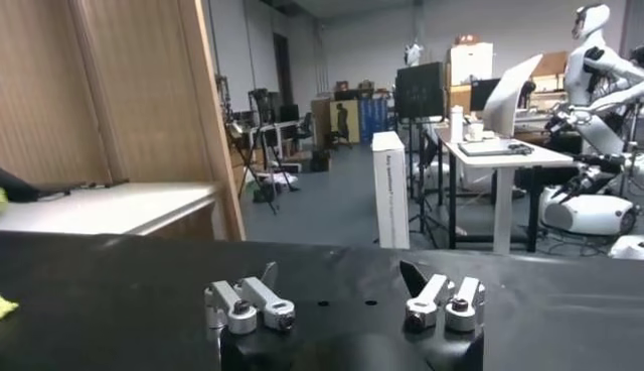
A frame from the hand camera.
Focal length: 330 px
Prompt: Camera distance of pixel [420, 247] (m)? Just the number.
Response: 2.34

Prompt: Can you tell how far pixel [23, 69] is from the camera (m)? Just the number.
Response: 1.75

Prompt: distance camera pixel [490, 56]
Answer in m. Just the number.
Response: 6.20

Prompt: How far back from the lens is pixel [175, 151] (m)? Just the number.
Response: 1.66

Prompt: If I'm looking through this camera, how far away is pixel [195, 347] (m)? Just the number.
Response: 0.42

